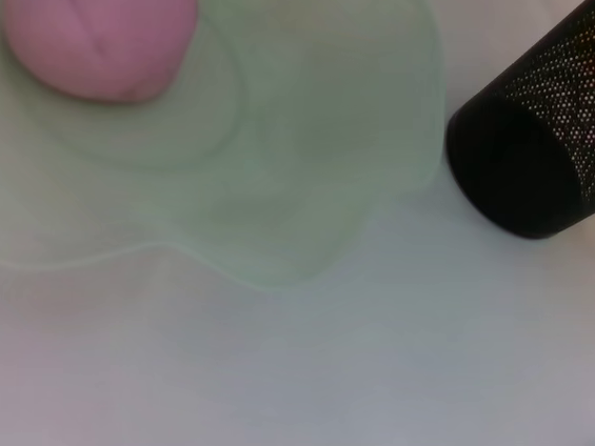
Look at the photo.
the surface at 106,65 depth estimate - 21.0 centimetres
camera depth of the surface at 429,206 - 28.9 centimetres
distance camera to the surface at 377,242 - 26.7 centimetres
the surface at 290,142 z-depth - 26.8 centimetres
